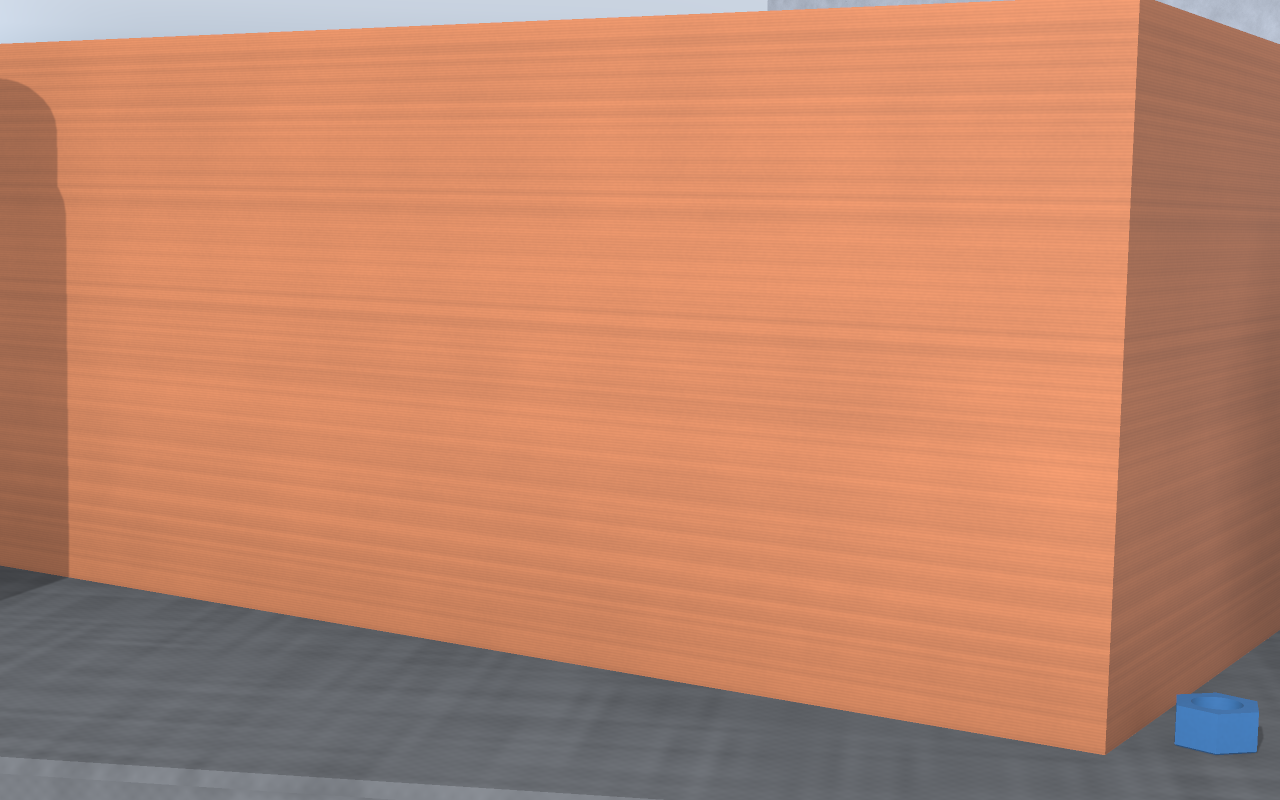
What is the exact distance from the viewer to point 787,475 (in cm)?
33.1

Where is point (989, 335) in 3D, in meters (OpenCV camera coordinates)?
(0.057, -0.011, 0.310)

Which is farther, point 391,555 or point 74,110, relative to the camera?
point 74,110

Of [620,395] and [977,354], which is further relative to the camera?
[620,395]

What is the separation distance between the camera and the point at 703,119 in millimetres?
335

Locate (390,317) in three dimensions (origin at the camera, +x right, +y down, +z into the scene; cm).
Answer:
(-4.9, -1.6, 37.6)

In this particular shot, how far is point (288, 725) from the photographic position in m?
0.31

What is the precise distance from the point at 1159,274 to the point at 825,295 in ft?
0.18

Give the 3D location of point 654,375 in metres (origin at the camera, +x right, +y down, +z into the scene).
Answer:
(0.003, -0.004, 0.344)

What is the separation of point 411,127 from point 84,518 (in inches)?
4.99

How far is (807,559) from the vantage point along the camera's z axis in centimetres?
33.0

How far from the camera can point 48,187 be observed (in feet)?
1.39

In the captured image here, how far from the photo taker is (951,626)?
1.040 feet

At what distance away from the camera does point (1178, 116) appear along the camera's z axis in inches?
12.37

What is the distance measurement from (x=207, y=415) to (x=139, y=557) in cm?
3.9

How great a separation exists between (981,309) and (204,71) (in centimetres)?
17.9

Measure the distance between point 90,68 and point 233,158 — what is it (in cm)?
4.7

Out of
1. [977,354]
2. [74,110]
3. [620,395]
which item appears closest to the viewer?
[977,354]

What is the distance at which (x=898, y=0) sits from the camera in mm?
5538

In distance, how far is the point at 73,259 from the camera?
0.42 m

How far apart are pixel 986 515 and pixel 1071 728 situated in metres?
0.04

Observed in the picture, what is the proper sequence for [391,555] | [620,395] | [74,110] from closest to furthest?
[620,395]
[391,555]
[74,110]

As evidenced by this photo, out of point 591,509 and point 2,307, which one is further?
point 2,307
